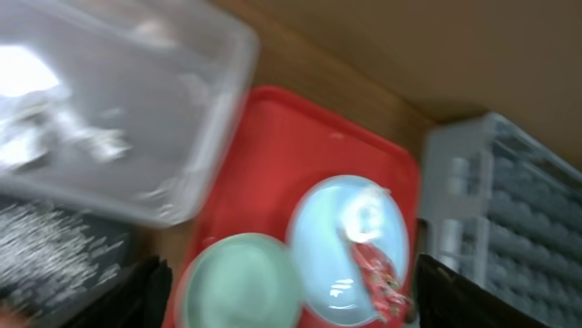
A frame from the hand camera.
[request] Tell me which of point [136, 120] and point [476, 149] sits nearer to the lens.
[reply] point [136, 120]
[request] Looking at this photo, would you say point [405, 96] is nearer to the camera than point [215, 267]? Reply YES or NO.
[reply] NO
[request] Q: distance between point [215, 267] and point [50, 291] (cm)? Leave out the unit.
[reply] 14.0
